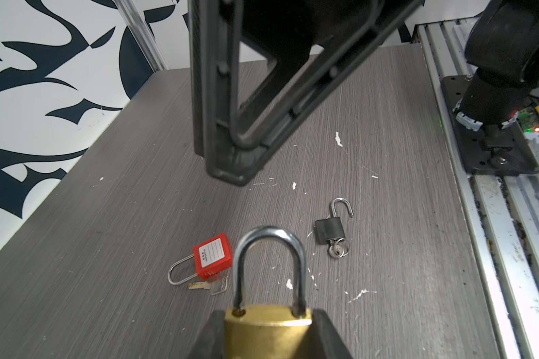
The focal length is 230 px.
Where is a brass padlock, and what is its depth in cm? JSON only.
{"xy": [266, 330], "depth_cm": 8.7}
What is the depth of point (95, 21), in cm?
57.6
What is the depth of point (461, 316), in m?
0.219
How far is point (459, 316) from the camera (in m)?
0.220
